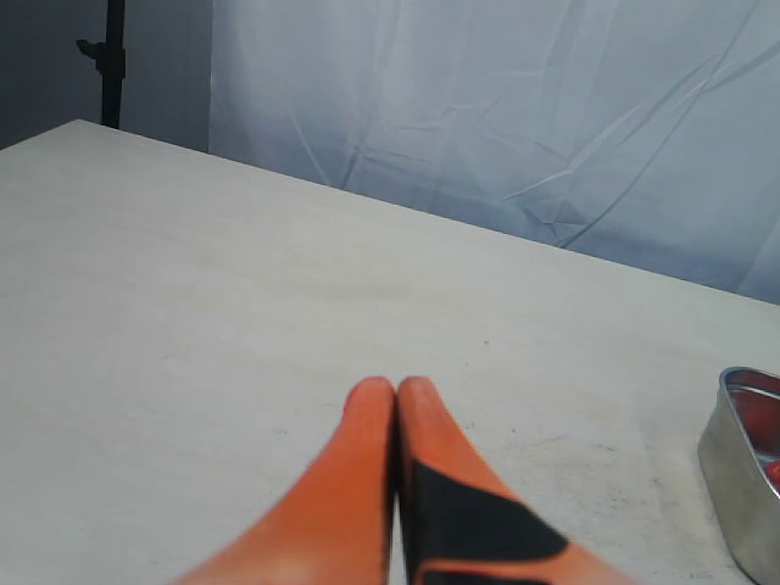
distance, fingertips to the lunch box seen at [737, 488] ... 321 mm.
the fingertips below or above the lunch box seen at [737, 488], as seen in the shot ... Above.
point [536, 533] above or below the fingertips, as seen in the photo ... Below.
